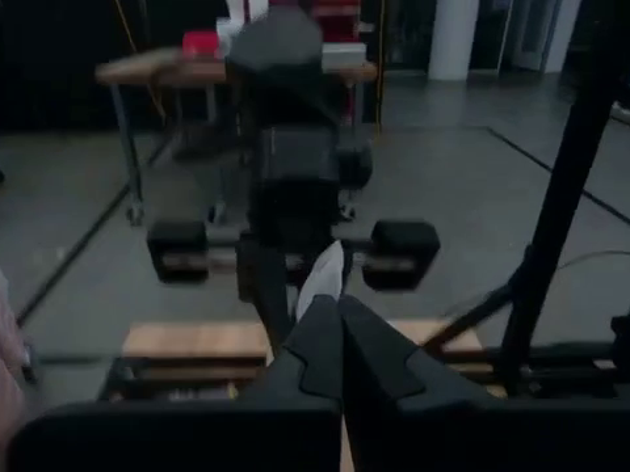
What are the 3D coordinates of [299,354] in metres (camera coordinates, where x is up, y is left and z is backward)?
(-0.020, 0.003, -0.072)

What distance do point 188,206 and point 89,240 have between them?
0.716m

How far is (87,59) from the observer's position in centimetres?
429.4

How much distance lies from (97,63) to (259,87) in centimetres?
493.9

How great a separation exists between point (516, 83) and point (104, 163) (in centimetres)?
642.0

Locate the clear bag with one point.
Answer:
(324,278)

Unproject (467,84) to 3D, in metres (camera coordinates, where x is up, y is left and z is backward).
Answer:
(2.448, -2.466, -6.941)

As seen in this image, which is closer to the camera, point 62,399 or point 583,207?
point 62,399

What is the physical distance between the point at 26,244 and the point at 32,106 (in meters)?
2.586

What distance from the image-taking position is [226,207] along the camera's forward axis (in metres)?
3.124

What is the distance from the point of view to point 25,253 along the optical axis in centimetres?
256.1

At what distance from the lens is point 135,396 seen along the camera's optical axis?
73.8 cm

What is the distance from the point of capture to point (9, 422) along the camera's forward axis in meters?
1.273

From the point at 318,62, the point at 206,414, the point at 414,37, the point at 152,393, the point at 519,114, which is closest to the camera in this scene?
the point at 206,414

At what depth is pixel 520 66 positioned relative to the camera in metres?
7.265

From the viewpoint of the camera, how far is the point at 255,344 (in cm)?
88.3

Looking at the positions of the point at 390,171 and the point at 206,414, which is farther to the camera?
the point at 390,171

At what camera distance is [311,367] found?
68 mm
